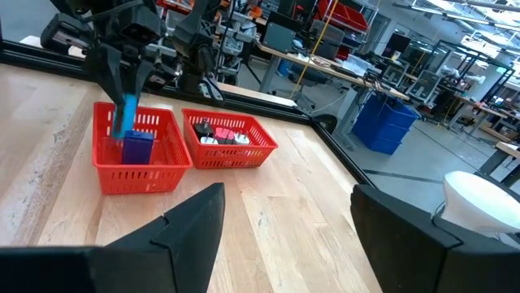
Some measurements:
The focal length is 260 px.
Q: Could you tell me how far to the left or right the dark blue box @ column 138, row 142 is from the fingers? Give it in millimetres.
A: Left by 172 millimeters
Q: Forward gap along the gripper's axis between gripper tips and the dark blue box @ column 138, row 142? Give it in millimetres.
A: 223 millimeters
